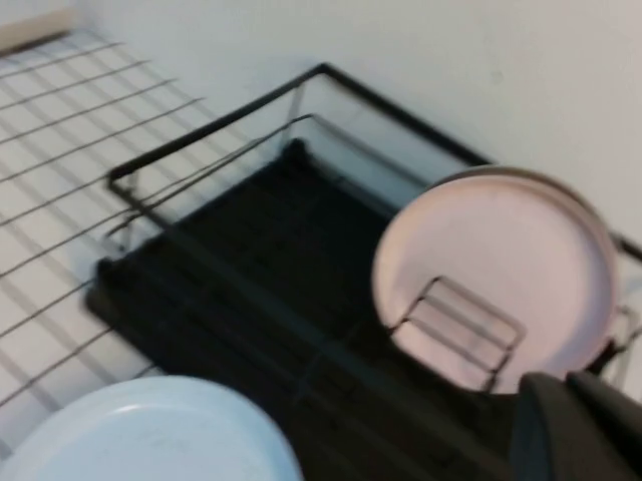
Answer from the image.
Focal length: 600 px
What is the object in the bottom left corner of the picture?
It is a pale blue plate.
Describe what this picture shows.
A pink plate stands in a black rack against a pale wall, with a pale blue plate in front and a white surface with dark grid lines on the left.
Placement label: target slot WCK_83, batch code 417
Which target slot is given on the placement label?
The target slot is WCK_83.
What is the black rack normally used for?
Holding and drying dishes
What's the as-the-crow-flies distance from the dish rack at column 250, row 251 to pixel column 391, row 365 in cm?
17.3
